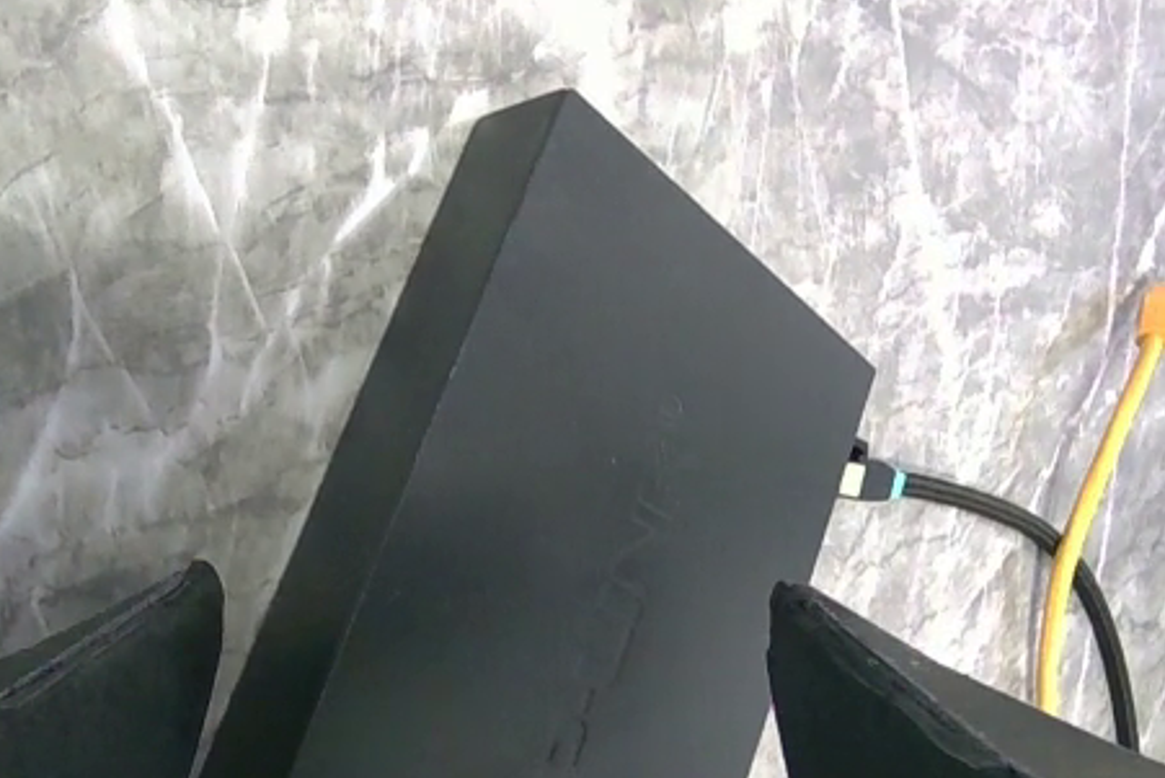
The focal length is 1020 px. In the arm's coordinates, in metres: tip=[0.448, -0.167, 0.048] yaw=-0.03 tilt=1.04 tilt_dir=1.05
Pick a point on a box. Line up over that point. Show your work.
Box: at (561, 629)
Where the gripper would land: (466, 595)
Gap right in the picture ≈ 0.020 m
Gap up in the picture ≈ -0.006 m
Picture right, in the arm's axes = (cos(yaw), sin(yaw)) = (cos(-0.03), sin(-0.03)) = (1.000, -0.030)
Picture up, in the arm's axes = (-sin(yaw), cos(yaw)) = (0.030, 1.000)
Move = gap right × picture right + gap up × picture up = 0.020 × (1.000, -0.030) + (-0.006) × (0.030, 1.000) = (0.020, -0.007) m
Target = tip + move = (0.448, -0.167) + (0.020, -0.007) = (0.468, -0.174) m
Length of the move = √(0.020² + (-0.007)²) = 0.021 m
Lined up already (within 0.02 m)? 0.021 ≥ 0.02, so no
